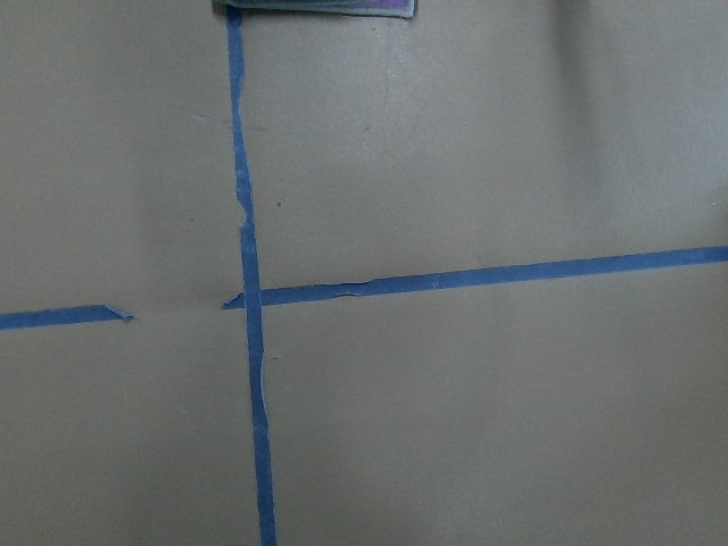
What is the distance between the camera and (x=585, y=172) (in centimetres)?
33.7

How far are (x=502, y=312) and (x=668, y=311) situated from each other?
0.105 metres

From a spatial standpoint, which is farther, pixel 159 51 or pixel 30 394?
pixel 159 51

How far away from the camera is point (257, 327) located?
0.325 meters

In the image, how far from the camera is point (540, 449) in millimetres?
320

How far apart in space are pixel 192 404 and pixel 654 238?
12.06 inches

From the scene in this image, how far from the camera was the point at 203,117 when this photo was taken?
33.6cm

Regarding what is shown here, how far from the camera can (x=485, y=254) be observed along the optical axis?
0.331 m

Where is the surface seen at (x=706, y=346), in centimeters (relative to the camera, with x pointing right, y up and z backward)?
(21.3, -4.7, -32.8)

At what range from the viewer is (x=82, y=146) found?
0.333 m

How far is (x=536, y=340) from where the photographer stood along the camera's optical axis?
327mm

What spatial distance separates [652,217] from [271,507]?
0.976ft

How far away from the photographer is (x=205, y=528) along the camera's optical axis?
0.313m

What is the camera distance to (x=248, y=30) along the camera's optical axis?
0.342 meters

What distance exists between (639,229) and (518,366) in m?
0.118

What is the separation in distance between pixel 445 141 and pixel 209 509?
26.8 centimetres

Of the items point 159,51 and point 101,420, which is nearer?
point 101,420

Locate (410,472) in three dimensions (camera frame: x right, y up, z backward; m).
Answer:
(0.027, -0.122, -0.318)

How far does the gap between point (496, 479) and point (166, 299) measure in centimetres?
23.0

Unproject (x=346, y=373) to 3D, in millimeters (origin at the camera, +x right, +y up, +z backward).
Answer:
(-12, -63, -323)

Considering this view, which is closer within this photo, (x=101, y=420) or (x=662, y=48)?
(x=101, y=420)
